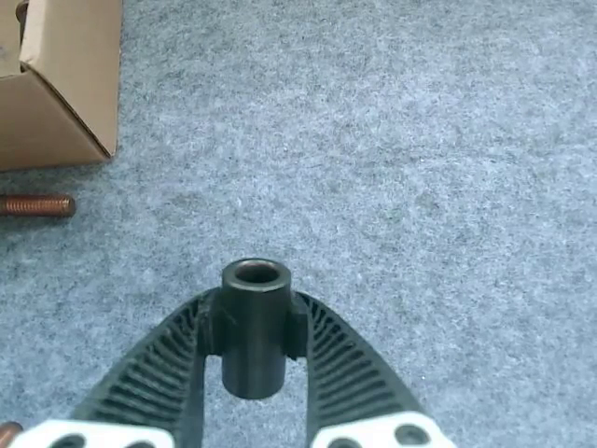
**Question:** Depth-wise, point <367, 379> or point <163, 16>: which comes first? Tell me briefly.
**Answer:** I'd say point <367, 379>.

**Question:** Please tell me the depth of point <31, 379> as seen from the camera. Tell me briefly.
**Answer:** Depth: 16.7 cm.

**Question:** Point <304, 120> is how far from the camera? Tell me briefly.
**Answer:** Close to 20.3 cm.

**Question:** What distance is point <114, 149> from the camera at? Tell me briefly.
**Answer:** Estimated at 20.0 cm.

**Question:** If I'm looking through this camera, how far away is point <437, 213>? Tell me briefly.
**Answer:** 18.5 cm, roughly.

**Question:** dist point <163, 16> to point <114, 149>? Tell me briefly.
**Answer:** They're about 8.3 cm apart.

